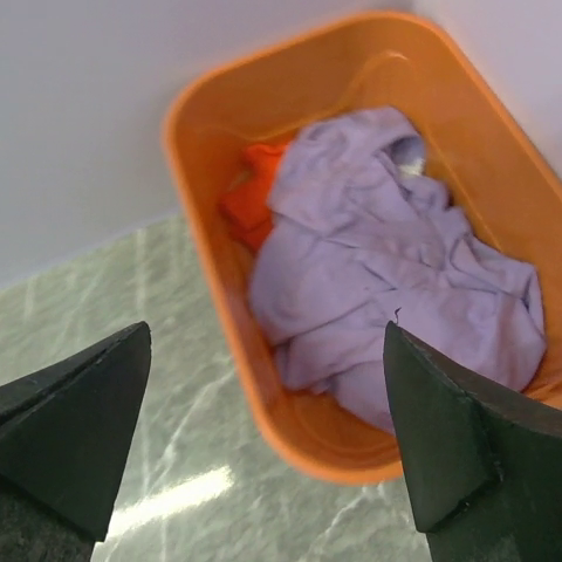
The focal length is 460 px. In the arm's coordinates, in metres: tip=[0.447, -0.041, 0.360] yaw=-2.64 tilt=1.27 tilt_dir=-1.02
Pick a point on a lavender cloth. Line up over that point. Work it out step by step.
Lavender cloth: pixel (367, 242)
Where the gripper would land: (329, 425)
Error right in the image ≈ 0.045 m
Error up in the image ≈ 0.170 m
Image right, in the arm's axes = (cos(yaw), sin(yaw)) = (cos(-2.64), sin(-2.64)) = (-0.877, -0.481)
Image up, in the arm's axes = (-sin(yaw), cos(yaw)) = (0.481, -0.877)
Move = error right × image right + error up × image up = 0.045 × (-0.877, -0.481) + 0.170 × (0.481, -0.877) = (0.042, -0.171) m
Target = tip + move = (0.447, -0.041) + (0.042, -0.171) = (0.489, -0.212) m
Distance to move = √(0.042² + (-0.171)²) = 0.176 m
Already lined up (within 0.02 m)? 0.176 ≥ 0.02, so no
